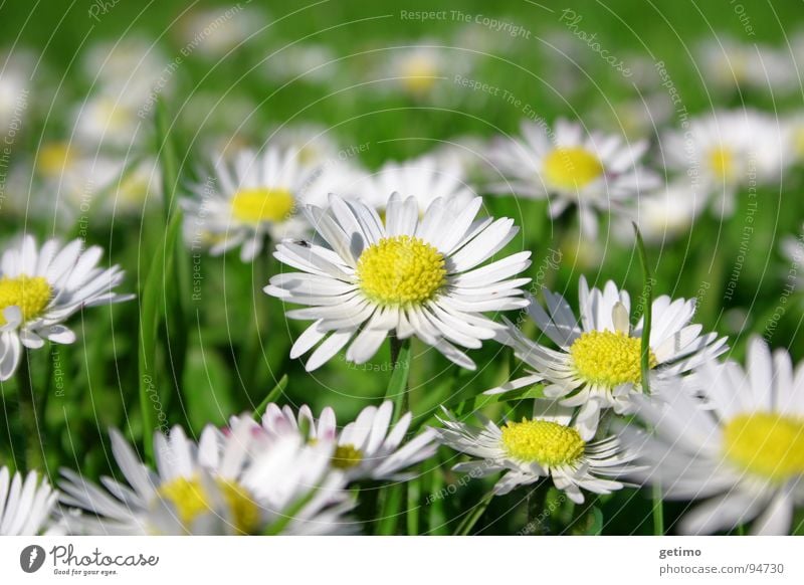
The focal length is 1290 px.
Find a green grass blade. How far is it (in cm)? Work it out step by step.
Position in the image: (153, 332)
Endpoints: (147, 458), (177, 213)
Size in the image = √((177 − 147)² + (458 − 213)²) = 247 px
True size ≈ 2.3 cm
Depth = focal length × true size / size in the image = 1290 × 2.3 / 247 = 12.0 cm
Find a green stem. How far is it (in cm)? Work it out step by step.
Position in the image: (29, 415)
Endpoints: (23, 350), (34, 468)
Size in the image = √((34 − 23)² + (468 − 350)²) = 119 px
True size ≈ 1.1 cm
Depth = focal length × true size / size in the image = 1290 × 1.1 / 119 = 11.9 cm
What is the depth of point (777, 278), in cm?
16.4
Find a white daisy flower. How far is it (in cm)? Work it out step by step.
Position in the image: (213, 488)
Endpoints: (62, 496), (344, 483)
Size in the image = √((344 − 62)² + (496 − 483)²) = 282 px
True size ≈ 2.3 cm
Depth = focal length × true size / size in the image = 1290 × 2.3 / 282 = 10.5 cm
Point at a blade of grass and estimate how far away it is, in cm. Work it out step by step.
Position in the image: (646, 359)
Endpoints: (634, 223), (658, 534)
Size in the image = √((658 − 634)² + (534 − 223)²) = 312 px
True size ≈ 2.7 cm
Depth = focal length × true size / size in the image = 1290 × 2.7 / 312 = 11.2 cm
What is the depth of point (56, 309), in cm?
11.9
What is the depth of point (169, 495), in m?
0.108
